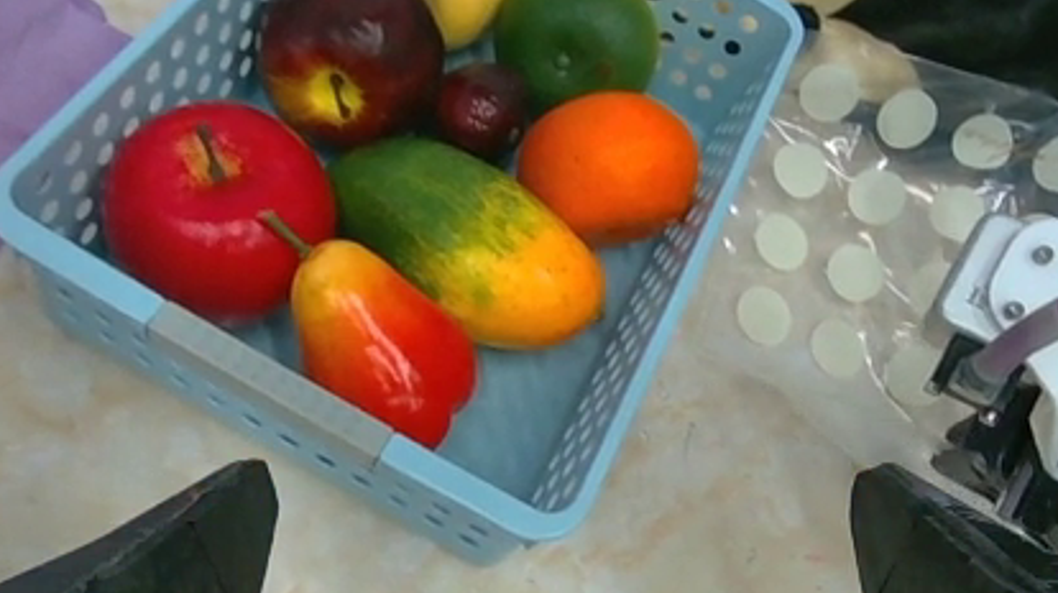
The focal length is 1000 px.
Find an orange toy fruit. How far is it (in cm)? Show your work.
Location: (609, 157)
Opposite edges: (556, 110), (676, 218)
Span in pixels = √((676 - 556)² + (218 - 110)²) = 161 px
Real span ≈ 6.7 cm
Depth = focal length × real span / span in pixels = 1000 × 6.7 / 161 = 41.6 cm
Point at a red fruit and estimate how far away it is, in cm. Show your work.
Location: (195, 182)
Opposite edges: (124, 140), (297, 262)
Span in pixels = √((297 - 124)² + (262 - 140)²) = 212 px
Real span ≈ 7.1 cm
Depth = focal length × real span / span in pixels = 1000 × 7.1 / 212 = 33.5 cm
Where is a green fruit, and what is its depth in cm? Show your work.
Location: (576, 26)
Opposite edges: (494, 48), (652, 15)
Span in pixels = √((652 - 494)² + (48 - 15)²) = 161 px
Real span ≈ 7.3 cm
Depth = focal length × real span / span in pixels = 1000 × 7.3 / 161 = 45.3 cm
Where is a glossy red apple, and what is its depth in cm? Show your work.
Location: (353, 52)
Opposite edges: (265, 81), (435, 26)
Span in pixels = √((435 - 265)² + (81 - 26)²) = 179 px
Real span ≈ 7.3 cm
Depth = focal length × real span / span in pixels = 1000 × 7.3 / 179 = 40.8 cm
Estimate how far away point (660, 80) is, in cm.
50.9
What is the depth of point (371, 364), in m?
0.338
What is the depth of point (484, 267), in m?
0.375
